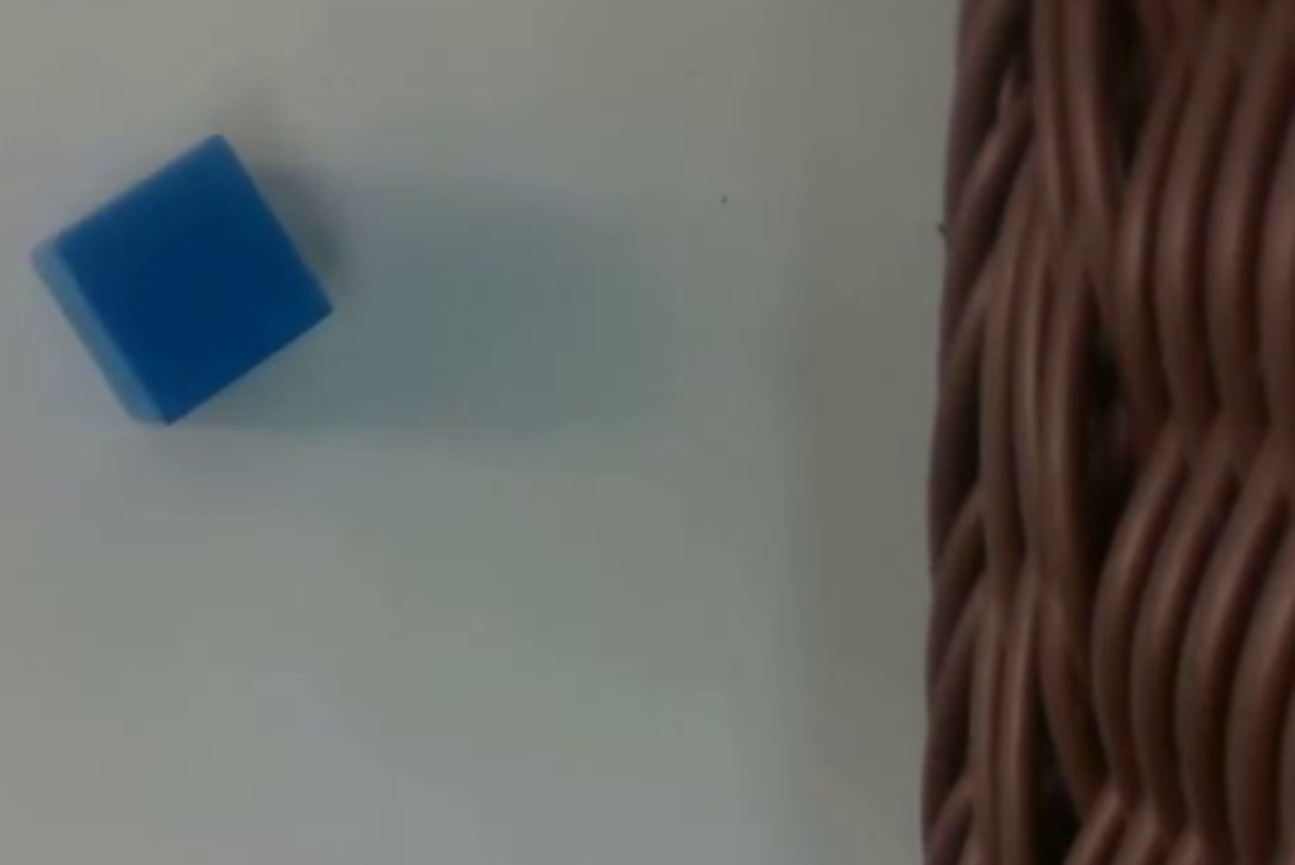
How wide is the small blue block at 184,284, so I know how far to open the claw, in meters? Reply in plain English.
That'd be about 0.034 m.
